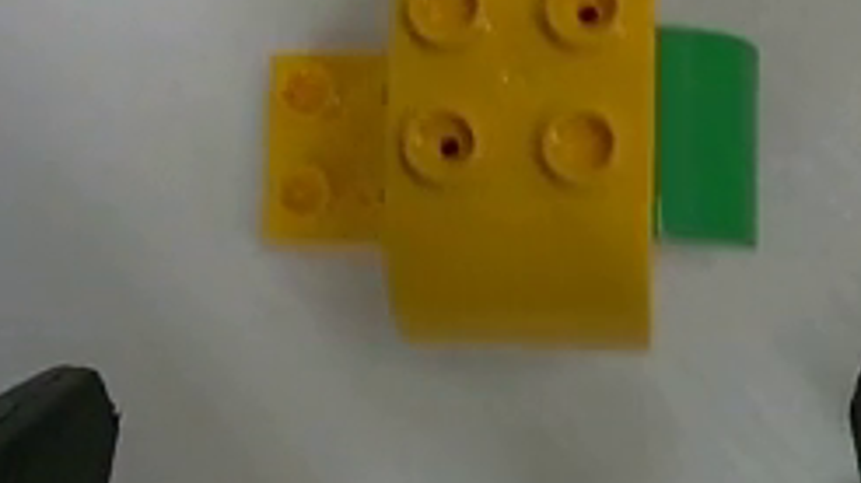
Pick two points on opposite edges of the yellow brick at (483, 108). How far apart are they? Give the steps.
Real size ≈ 3.1 cm
Edge pixels: (390, 108), (652, 108)
Apparent size = 652 - 390 = 262 px
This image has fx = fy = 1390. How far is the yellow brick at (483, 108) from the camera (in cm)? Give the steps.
Depth = focal length × real size / apparent size = 1390 × 3.1 / 262 = 16.4 cm
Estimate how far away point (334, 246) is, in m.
0.227
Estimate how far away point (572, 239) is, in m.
0.159
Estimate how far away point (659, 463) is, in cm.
23.0
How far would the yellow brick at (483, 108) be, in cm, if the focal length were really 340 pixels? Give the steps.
Depth = focal length × real size / apparent size = 340 × 3.1 / 262 = 4.0 cm
